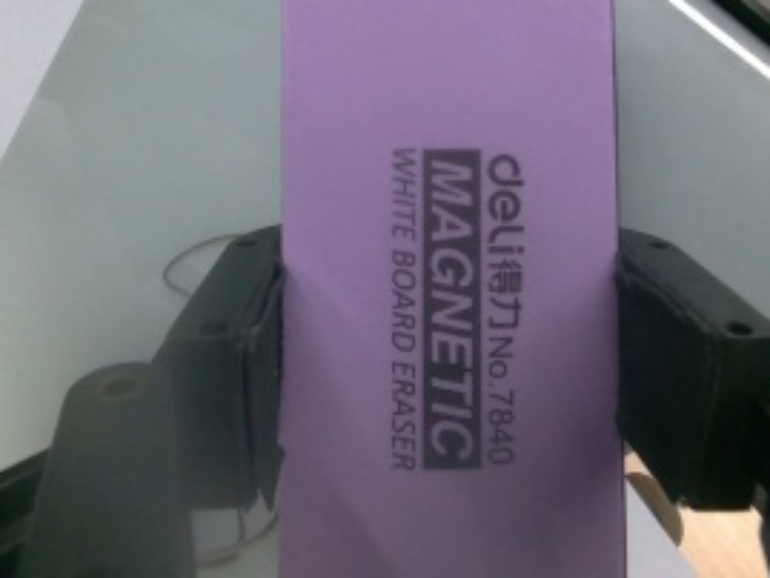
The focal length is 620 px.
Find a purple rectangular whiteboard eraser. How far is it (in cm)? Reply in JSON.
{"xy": [450, 476], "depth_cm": 8.7}
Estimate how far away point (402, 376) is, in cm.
8.8
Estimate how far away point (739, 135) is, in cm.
11.5
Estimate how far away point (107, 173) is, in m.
0.203
